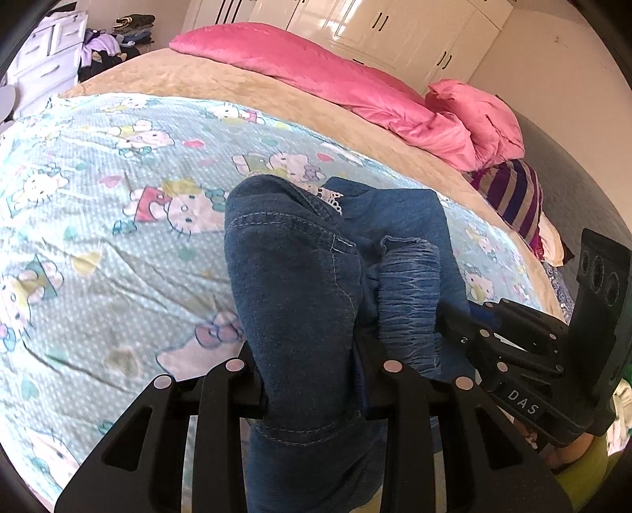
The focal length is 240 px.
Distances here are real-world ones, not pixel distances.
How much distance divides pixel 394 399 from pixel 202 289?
17.1 centimetres

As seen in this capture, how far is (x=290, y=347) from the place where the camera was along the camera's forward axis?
0.267 ft

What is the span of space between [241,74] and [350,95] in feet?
1.21

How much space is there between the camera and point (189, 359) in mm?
149

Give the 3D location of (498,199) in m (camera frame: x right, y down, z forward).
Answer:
(0.752, -0.242, 0.753)

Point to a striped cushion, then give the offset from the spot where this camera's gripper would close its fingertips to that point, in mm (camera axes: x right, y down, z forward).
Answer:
[513, 193], offset (823, -304, 587)

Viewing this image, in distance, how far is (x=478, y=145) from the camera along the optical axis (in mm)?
792

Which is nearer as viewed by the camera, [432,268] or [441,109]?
[432,268]

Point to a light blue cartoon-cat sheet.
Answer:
[98,236]

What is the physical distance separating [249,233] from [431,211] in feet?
0.52

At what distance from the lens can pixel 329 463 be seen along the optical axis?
7.3 centimetres

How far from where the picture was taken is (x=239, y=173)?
287mm

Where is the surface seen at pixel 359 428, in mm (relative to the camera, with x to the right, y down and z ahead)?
(19, 72, 83)

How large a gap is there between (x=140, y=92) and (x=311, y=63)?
58.9cm

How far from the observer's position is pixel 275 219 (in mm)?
114

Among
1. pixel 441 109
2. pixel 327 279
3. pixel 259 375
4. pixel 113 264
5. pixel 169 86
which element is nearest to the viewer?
pixel 259 375

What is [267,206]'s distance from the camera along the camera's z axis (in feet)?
0.39

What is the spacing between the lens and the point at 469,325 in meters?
0.12
